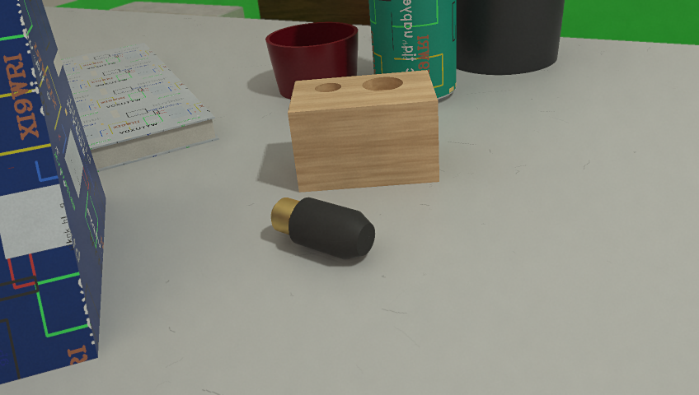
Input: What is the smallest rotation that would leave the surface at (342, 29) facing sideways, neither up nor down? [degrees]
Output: 5 deg
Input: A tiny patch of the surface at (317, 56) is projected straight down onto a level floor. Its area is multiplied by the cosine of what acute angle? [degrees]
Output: 85 deg
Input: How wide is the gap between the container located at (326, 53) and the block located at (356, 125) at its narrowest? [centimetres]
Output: 7.9 centimeters
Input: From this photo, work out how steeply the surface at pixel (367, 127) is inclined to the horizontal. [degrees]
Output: 90 deg
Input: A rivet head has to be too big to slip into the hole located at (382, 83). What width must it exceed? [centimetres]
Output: 2.0 centimeters
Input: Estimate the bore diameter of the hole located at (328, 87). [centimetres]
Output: 1.3 centimeters
